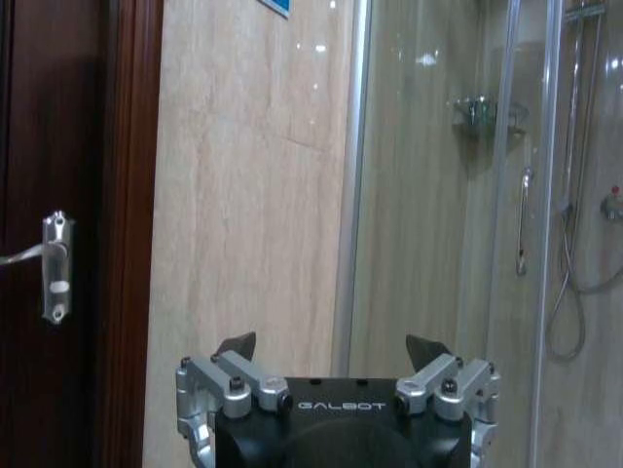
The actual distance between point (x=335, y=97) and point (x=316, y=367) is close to 21.0 inches.
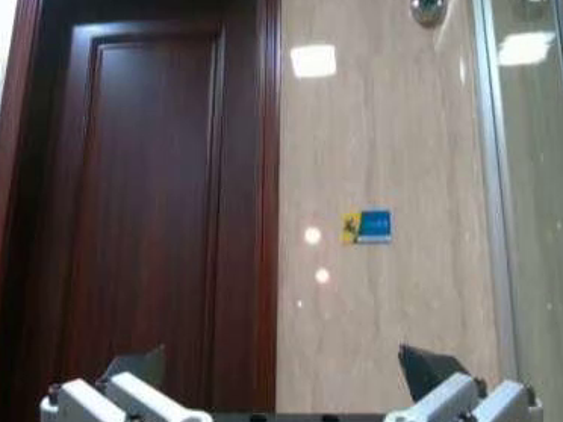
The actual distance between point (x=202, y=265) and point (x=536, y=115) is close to 32.5 inches.
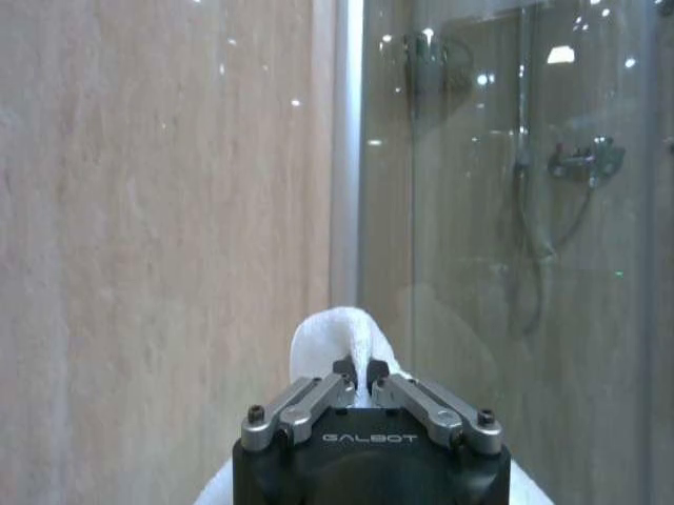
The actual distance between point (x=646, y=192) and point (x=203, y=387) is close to 19.1 inches.
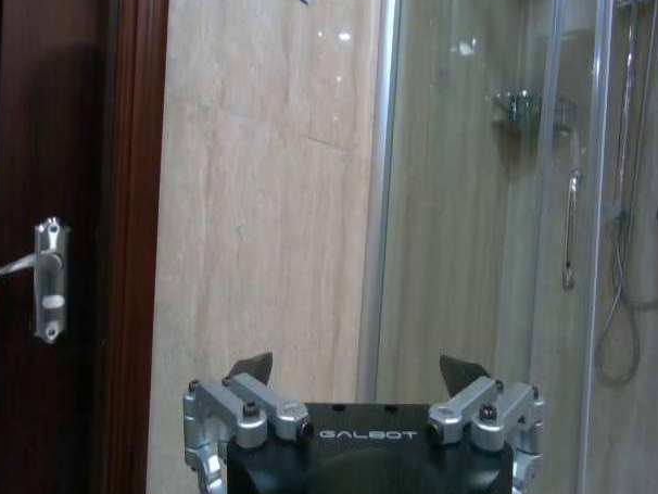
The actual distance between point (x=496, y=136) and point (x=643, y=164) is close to 31.6 inches.
